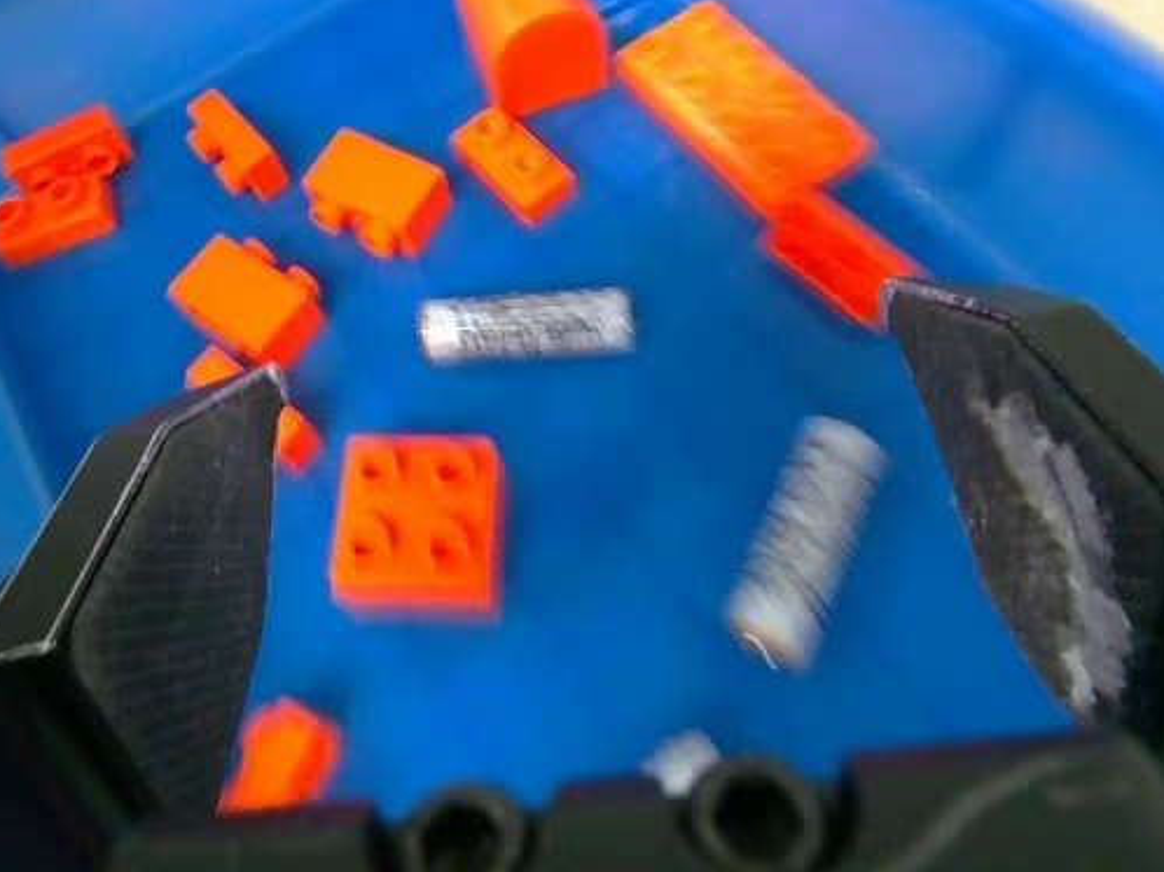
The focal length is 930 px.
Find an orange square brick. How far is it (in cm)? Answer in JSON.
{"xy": [419, 499], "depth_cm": 18.4}
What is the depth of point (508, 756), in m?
0.178
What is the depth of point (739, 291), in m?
0.218
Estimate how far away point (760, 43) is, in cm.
23.1
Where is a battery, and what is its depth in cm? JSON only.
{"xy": [576, 323], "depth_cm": 20.6}
